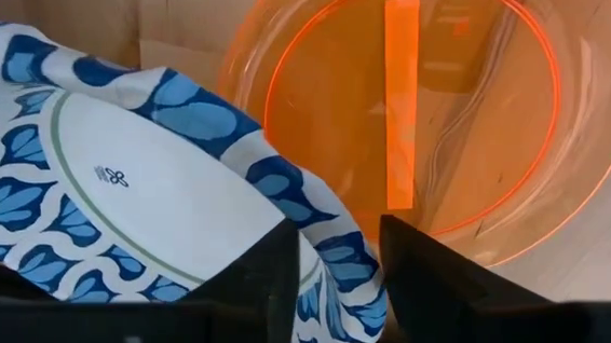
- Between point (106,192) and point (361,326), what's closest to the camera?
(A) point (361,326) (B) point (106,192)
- A
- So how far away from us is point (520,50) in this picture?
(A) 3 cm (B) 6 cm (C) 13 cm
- C
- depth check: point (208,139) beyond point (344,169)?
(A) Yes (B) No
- B
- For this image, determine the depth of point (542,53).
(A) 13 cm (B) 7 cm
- A
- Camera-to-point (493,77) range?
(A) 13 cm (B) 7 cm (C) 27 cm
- A
